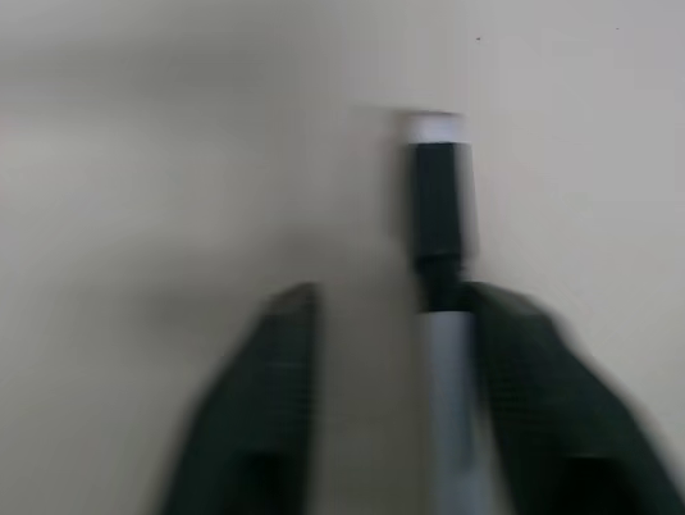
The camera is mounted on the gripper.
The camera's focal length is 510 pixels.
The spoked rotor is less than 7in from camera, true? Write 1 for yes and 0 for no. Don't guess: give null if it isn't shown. null
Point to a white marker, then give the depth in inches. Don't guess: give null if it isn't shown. column 441, row 331, 4in
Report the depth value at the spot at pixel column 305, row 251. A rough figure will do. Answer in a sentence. By my estimate, the spot at pixel column 305, row 251 is 4in from the camera.
